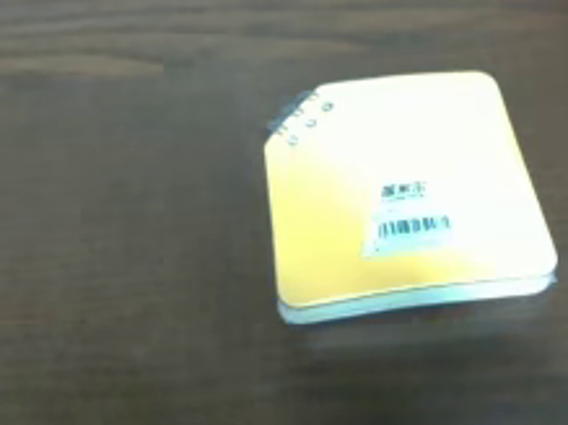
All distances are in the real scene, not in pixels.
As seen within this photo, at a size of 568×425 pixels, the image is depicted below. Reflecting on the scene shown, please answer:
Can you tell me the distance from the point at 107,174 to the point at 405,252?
10.8 centimetres

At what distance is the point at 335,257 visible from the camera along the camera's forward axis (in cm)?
24.3

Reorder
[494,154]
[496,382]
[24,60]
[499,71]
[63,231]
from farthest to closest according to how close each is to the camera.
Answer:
[24,60] → [499,71] → [63,231] → [494,154] → [496,382]

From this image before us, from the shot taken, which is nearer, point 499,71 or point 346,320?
point 346,320

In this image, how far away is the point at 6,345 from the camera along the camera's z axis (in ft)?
0.835

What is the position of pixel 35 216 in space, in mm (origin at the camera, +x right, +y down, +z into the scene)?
(-81, 1, 281)

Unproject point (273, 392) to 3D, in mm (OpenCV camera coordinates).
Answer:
(-2, 49, 237)

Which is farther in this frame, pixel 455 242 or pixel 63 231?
pixel 63 231

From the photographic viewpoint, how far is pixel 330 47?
315 millimetres

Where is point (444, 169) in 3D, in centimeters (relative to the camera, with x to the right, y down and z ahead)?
(4.8, -1.3, 25.1)

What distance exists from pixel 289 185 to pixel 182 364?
0.197 feet

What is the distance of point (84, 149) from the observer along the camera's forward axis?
11.70 inches

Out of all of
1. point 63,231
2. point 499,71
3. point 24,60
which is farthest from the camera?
point 24,60

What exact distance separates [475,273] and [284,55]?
0.122 m

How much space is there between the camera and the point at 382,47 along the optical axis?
312mm

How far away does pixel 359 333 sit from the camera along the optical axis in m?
0.245

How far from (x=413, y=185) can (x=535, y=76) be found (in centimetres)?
8.1

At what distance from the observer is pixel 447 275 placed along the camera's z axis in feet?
0.779

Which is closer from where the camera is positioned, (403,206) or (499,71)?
(403,206)

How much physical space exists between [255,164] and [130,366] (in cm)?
7.9

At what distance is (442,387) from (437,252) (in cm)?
3.7

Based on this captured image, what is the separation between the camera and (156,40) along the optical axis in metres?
0.327

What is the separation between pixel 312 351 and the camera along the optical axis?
243 millimetres
